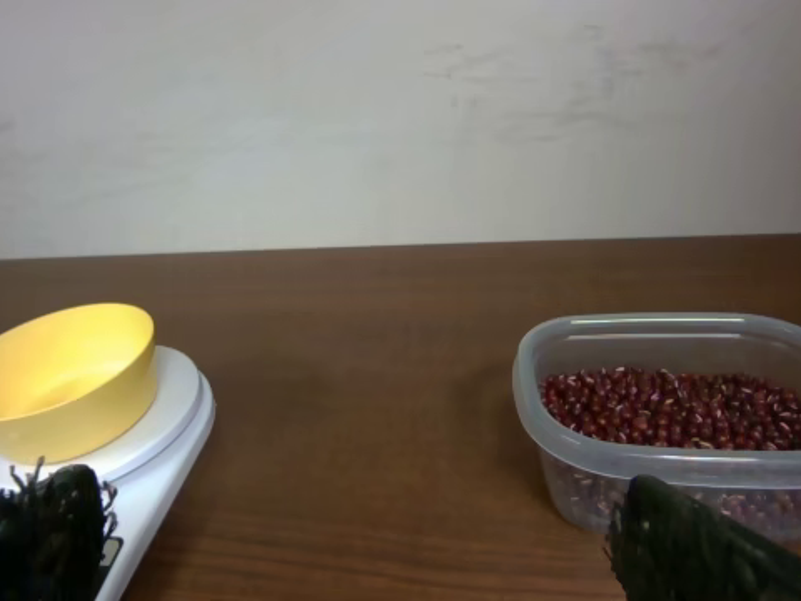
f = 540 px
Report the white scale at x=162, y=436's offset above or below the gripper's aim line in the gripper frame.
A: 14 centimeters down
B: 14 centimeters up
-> A: 14 centimeters down
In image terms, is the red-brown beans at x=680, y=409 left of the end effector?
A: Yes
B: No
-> B: No
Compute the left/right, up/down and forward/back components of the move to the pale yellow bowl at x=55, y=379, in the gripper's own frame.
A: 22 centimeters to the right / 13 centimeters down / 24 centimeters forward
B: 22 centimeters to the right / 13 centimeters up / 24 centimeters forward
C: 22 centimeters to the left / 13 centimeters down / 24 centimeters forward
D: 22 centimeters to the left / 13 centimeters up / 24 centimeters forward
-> C: 22 centimeters to the left / 13 centimeters down / 24 centimeters forward
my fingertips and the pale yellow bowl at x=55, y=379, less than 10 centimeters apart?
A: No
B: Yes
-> A: No
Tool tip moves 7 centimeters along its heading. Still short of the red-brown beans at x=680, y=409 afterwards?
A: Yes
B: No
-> A: Yes
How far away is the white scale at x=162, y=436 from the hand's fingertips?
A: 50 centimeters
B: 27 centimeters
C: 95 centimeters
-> B: 27 centimeters
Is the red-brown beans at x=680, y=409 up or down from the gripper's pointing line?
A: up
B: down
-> B: down
